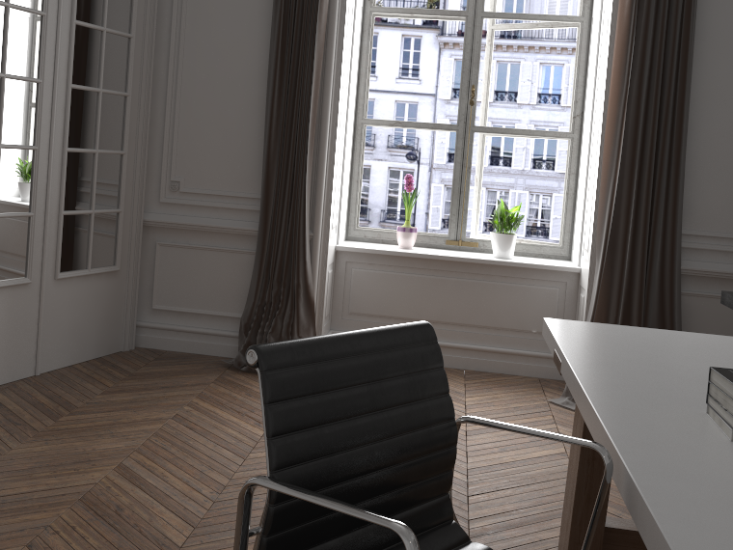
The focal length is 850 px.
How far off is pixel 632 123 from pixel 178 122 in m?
2.58

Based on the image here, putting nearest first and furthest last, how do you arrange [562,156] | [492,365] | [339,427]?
[339,427] → [492,365] → [562,156]

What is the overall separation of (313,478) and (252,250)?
12.1 ft

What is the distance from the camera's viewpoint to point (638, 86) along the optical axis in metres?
4.56

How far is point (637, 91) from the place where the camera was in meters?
4.57

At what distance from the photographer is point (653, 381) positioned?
2.17 metres

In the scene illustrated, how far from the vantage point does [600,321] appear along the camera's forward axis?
188 inches

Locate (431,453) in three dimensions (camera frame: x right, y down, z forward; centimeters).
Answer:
(12, 34, 168)

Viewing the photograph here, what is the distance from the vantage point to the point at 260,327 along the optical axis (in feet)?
16.2

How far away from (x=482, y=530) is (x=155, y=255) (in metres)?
2.82

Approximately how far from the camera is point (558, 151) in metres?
8.20

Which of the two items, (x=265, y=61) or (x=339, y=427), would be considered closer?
(x=339, y=427)

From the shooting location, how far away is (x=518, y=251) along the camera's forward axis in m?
5.54

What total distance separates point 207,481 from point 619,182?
2744 mm

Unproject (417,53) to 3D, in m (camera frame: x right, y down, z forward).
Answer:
(0.50, -2.17, 8.24)

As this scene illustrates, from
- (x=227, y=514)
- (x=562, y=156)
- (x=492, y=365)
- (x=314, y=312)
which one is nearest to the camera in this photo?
(x=227, y=514)

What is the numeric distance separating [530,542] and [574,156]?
3.03 m

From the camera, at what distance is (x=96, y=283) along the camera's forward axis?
4.73 metres

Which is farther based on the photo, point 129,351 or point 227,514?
point 129,351

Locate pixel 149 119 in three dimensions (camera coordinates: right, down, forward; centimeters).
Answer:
(-131, -94, 502)

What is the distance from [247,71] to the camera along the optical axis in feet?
16.1

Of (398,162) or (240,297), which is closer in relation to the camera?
(240,297)

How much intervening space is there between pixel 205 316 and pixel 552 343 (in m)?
2.90
